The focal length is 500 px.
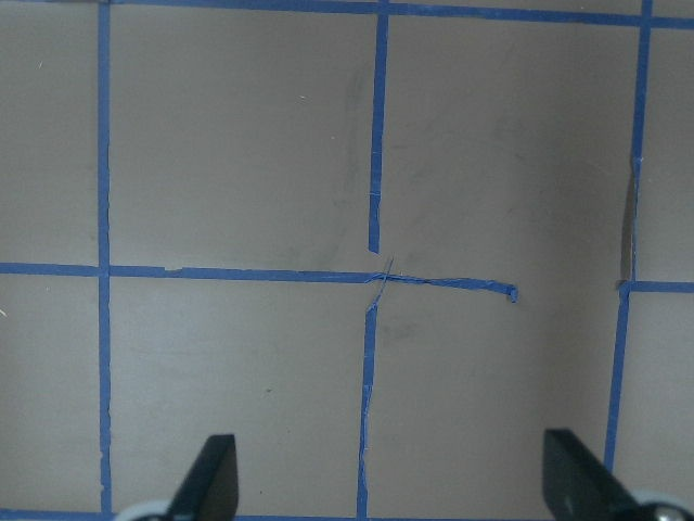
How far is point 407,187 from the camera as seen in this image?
0.455m

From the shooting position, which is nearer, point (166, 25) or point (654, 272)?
point (166, 25)

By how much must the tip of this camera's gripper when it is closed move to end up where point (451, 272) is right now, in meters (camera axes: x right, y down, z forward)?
(0.083, -0.048, 0.303)

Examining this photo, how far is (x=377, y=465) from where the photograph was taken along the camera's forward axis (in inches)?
18.90

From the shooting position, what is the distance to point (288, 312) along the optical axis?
46.3cm

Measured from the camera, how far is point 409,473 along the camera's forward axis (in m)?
0.482

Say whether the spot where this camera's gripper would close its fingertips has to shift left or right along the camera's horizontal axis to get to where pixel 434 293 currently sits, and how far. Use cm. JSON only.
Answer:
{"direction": "right", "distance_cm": 6.7}

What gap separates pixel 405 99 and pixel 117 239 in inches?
11.25

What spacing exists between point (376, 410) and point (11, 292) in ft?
1.152

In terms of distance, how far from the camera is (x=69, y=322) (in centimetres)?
45.9

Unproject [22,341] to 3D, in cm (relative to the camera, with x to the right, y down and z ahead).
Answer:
(-29.8, 7.2, 45.9)

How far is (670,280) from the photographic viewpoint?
0.470m

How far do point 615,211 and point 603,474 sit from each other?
403 millimetres

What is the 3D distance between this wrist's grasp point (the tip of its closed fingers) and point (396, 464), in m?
0.349

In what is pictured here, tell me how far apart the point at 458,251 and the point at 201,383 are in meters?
0.267

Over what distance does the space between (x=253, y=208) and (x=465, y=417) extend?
0.278 m

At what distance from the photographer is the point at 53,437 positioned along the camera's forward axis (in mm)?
469

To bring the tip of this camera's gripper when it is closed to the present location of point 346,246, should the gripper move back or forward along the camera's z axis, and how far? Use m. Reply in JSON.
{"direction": "forward", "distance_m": 0.298}

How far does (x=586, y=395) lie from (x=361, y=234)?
0.864 feet

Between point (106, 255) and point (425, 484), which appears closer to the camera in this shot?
point (106, 255)

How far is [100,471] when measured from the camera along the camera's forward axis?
473 millimetres

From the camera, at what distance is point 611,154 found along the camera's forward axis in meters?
0.457

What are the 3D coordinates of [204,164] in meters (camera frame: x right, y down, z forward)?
(-0.128, -0.087, 0.448)

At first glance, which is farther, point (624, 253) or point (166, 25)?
point (624, 253)

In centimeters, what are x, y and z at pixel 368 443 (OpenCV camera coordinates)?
(1.9, 17.2, 47.8)
